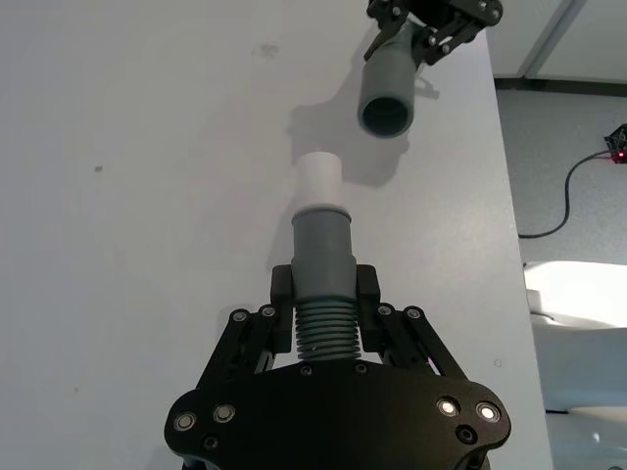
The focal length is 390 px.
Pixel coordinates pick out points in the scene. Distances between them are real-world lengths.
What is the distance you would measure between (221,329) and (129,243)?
0.319 ft

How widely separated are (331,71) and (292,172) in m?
0.110

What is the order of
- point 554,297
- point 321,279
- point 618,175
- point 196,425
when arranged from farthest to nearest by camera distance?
1. point 618,175
2. point 554,297
3. point 321,279
4. point 196,425

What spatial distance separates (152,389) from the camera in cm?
23.8

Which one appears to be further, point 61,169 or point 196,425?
point 61,169

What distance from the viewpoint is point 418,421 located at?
0.094 meters

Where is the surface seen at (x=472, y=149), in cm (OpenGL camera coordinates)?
(12.8, 7.0, -30.8)

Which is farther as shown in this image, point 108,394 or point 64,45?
point 64,45

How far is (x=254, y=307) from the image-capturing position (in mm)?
263

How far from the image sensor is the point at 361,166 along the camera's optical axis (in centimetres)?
30.2

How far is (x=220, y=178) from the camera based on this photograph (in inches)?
11.98

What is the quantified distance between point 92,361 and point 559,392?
2.155ft

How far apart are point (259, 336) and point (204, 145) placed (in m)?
0.221

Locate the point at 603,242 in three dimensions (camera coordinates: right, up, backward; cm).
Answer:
(86.7, -1.8, -113.4)

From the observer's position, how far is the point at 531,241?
114.4 centimetres

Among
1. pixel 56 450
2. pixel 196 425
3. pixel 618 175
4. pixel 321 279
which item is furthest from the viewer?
pixel 618 175

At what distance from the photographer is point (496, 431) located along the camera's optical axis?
0.095 m

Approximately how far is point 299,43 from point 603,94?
1.506 metres

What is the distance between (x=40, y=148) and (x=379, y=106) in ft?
0.927

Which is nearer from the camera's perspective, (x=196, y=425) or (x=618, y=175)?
(x=196, y=425)

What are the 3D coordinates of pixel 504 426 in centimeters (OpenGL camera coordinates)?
(4.9, -4.8, -9.7)

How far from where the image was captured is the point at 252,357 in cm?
12.9

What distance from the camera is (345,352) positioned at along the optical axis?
0.145 m
